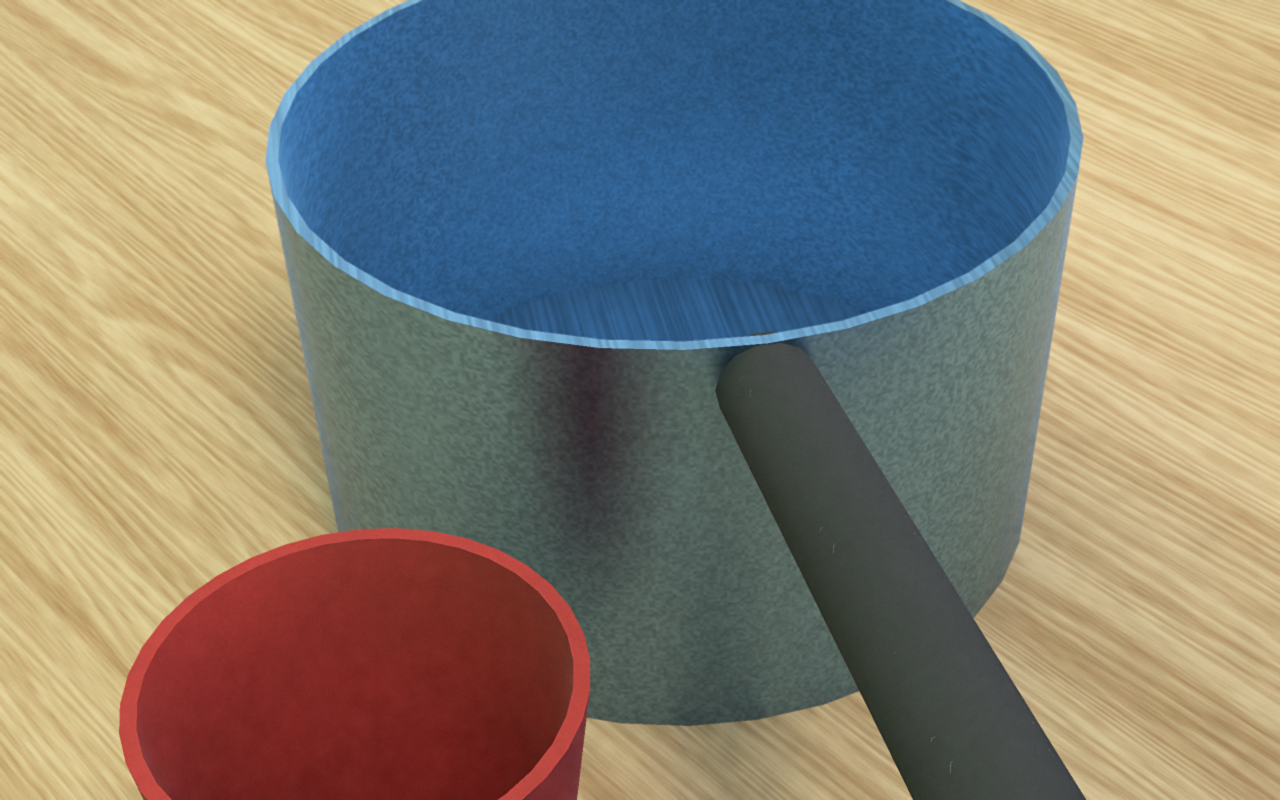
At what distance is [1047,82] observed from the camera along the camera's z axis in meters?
0.488

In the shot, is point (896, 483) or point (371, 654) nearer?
point (371, 654)

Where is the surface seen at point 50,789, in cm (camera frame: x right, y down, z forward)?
(-14.0, 9.3, 45.7)

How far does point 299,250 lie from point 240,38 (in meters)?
0.359

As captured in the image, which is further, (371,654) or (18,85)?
(18,85)

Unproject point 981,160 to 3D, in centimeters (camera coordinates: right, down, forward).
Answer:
(9.5, -6.6, 53.2)

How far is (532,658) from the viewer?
0.370 m

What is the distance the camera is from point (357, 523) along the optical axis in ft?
1.598

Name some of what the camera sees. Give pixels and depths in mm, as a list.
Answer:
- pot (694, 237): 608 mm

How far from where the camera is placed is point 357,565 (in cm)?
37.6

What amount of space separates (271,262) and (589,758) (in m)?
0.248

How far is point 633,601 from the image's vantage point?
443mm

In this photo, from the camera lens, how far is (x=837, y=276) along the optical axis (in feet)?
1.967

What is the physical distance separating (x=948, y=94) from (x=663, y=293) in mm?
120

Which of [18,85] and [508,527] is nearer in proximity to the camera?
[508,527]

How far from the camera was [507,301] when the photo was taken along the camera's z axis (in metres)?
0.604

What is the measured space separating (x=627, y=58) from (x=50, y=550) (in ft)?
0.714

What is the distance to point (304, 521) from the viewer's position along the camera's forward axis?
533 millimetres
